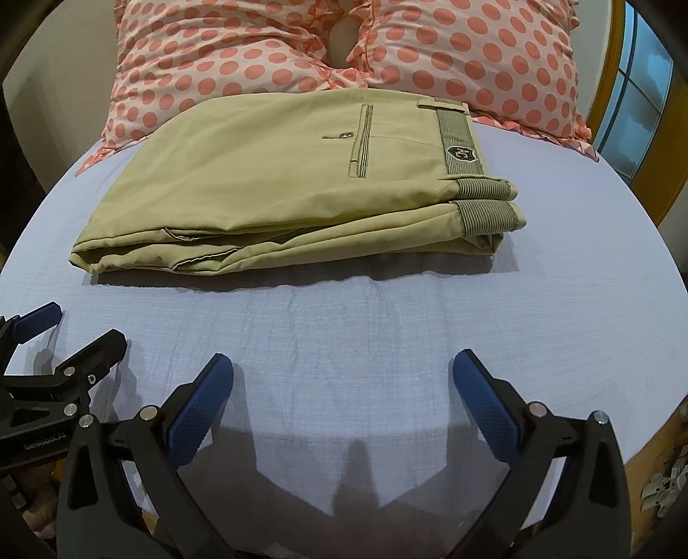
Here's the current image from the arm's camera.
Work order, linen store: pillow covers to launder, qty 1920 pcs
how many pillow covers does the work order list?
The work order lists 1920 pcs.
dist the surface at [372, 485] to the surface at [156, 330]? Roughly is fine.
14 centimetres
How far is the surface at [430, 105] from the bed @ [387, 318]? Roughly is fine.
22 centimetres
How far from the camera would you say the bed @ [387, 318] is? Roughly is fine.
13 centimetres
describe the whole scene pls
A folded khaki garment with striped trim lies on a pale, sheet-covered surface that looks like a bed. Two polka-dot pillows with ruffled edges sit behind it. Black gripper fingers with blue pads reach in from the bottom, and another set is partly visible at the left.
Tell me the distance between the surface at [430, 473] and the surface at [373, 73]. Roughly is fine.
41 centimetres
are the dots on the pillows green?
No, they're coral-orange.
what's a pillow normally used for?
It supports the head while someone rests or sleeps.
